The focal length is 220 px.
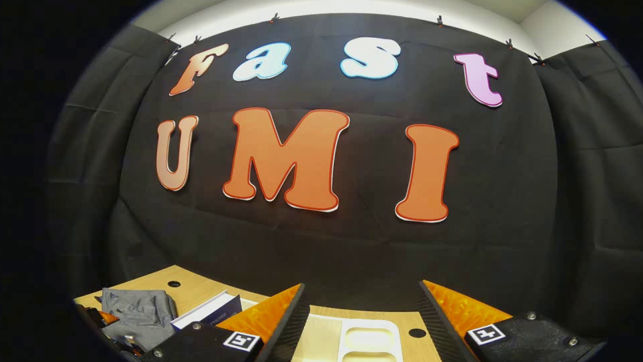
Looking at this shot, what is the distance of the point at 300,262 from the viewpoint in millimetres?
583

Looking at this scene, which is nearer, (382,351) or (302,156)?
(382,351)

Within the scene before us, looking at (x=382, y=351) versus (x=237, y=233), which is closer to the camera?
(x=382, y=351)

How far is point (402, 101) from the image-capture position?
528mm

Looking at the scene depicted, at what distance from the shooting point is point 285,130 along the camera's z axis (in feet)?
1.880

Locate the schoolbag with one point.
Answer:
(140, 315)

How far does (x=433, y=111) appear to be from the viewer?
1.686 ft

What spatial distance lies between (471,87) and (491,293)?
0.802 m

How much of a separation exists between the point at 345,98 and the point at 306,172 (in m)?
0.256

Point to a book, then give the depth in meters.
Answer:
(210, 311), 0.217 meters

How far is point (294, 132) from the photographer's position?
565mm

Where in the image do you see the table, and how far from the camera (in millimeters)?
(193,285), 600 millimeters

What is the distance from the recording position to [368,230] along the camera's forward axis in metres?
0.540

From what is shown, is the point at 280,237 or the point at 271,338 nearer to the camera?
the point at 271,338

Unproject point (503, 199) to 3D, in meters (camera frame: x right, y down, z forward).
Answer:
(0.543, 0.051, 0.469)

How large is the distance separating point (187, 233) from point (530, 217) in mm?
1225

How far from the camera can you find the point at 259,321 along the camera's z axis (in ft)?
0.284

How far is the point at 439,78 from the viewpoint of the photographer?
512 mm

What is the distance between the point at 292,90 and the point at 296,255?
547 mm

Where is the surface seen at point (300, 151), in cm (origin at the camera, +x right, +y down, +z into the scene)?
(-5.6, -8.9, 56.1)
